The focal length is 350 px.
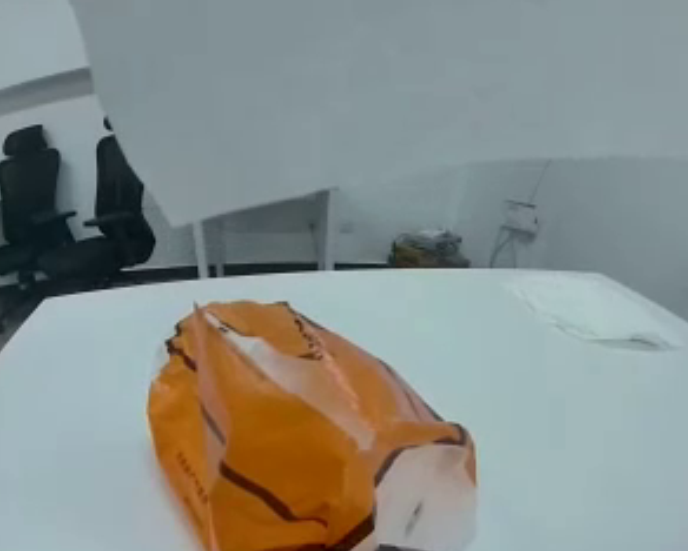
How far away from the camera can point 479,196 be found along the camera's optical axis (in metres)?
2.475

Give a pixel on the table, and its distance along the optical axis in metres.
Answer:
(618,427), 0.192 metres

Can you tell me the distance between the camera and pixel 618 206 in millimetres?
1835

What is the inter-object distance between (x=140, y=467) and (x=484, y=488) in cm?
18.1

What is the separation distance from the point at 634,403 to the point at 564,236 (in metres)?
2.448

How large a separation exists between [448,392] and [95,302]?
0.362 meters

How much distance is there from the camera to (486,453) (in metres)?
0.172

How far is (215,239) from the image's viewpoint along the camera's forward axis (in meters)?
2.317

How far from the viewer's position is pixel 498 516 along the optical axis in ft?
0.432

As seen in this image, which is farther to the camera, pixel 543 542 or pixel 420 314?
pixel 420 314

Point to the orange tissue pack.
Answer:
[276, 436]

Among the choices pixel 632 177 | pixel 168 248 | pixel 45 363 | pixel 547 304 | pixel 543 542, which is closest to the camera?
pixel 543 542

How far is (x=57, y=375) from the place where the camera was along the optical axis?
22.2 cm

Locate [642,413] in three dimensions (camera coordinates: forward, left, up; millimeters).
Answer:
(207, -230, -91)

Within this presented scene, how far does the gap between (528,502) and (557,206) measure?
267.9 centimetres

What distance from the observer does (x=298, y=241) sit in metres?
2.477

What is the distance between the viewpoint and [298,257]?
252.1cm

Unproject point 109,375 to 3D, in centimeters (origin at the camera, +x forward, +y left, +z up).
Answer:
(22.6, 17.1, -6.4)

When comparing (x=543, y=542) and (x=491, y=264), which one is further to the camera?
(x=491, y=264)
